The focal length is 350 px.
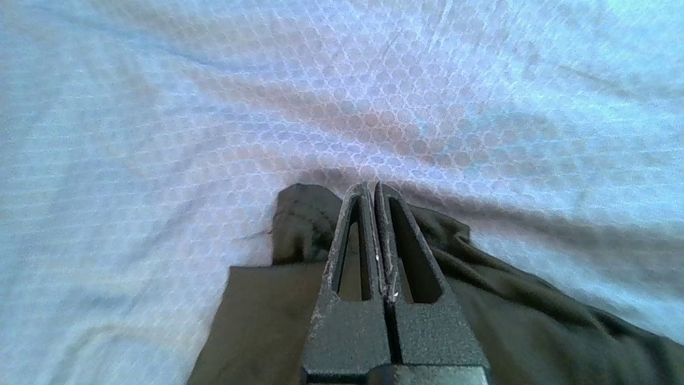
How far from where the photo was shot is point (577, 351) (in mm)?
136
